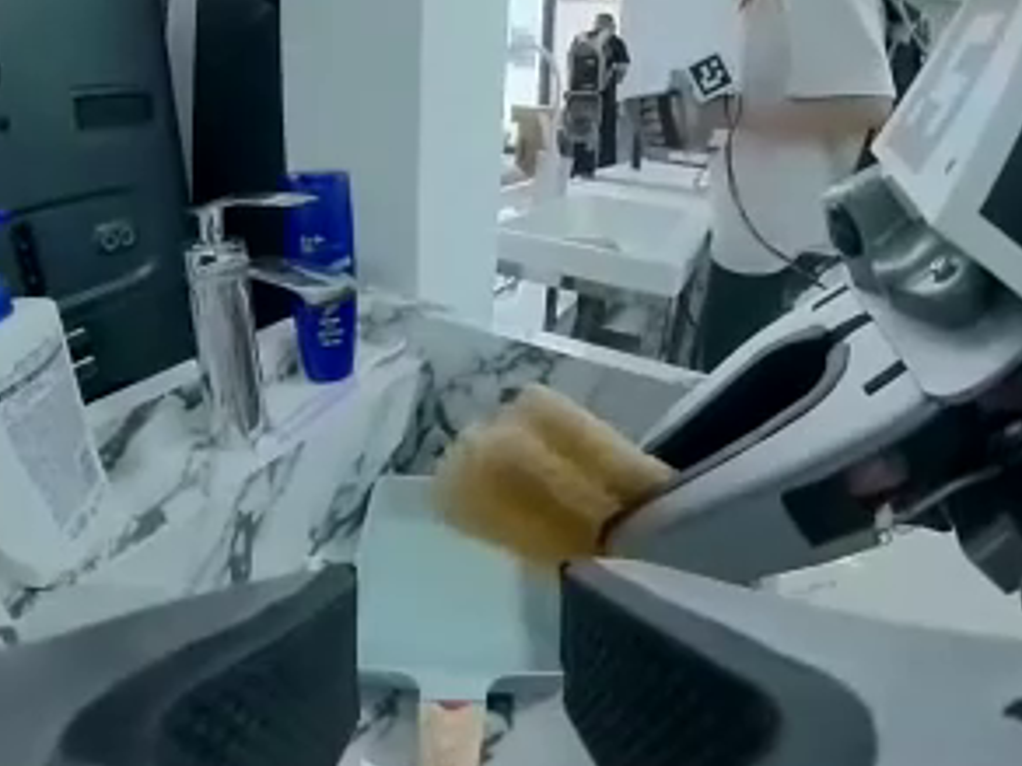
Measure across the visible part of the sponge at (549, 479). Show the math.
Actual size: about 5.1 cm
Opposite edges: (505, 546), (591, 418)
Size in the image = sqrt((591 - 505)^2 + (546 - 418)^2) = 154 px
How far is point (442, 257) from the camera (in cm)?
68.1
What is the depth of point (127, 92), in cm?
58.3
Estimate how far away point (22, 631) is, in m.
0.210
